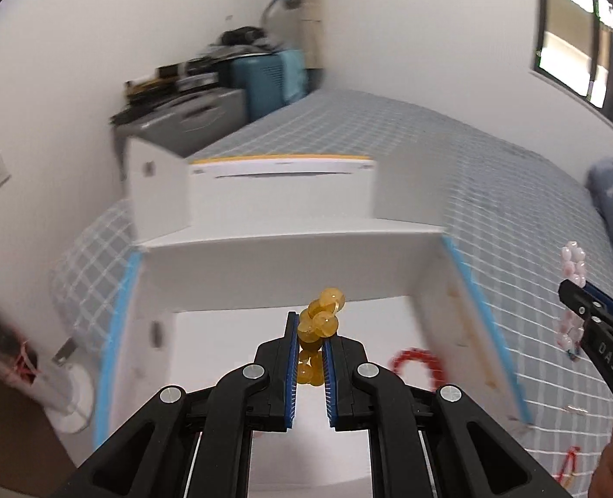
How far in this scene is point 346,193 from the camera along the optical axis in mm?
483

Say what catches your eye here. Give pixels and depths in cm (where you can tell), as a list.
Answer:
- red bead bracelet (417, 364)
- amber bead bracelet (322, 316)
- white box (268, 272): 28.5 cm

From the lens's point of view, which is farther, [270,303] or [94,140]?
[94,140]

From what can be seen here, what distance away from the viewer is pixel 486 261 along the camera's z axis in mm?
423

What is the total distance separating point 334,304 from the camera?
0.11m

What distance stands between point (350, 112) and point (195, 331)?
3.147 feet

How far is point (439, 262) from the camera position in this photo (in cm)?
28.1

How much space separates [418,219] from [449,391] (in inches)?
12.07

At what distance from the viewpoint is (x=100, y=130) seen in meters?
0.62

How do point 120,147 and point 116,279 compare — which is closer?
point 116,279

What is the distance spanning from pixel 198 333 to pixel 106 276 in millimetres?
206

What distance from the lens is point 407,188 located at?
0.36 m

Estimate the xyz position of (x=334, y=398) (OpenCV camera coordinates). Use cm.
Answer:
(0.8, 4.2, 6.6)

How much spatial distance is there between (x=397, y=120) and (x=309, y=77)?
569mm

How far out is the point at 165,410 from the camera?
5.3 centimetres

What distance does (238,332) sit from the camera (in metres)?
0.30

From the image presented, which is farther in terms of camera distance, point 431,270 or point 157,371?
point 431,270

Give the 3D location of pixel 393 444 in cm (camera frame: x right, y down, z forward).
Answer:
(1.9, 4.3, 4.5)
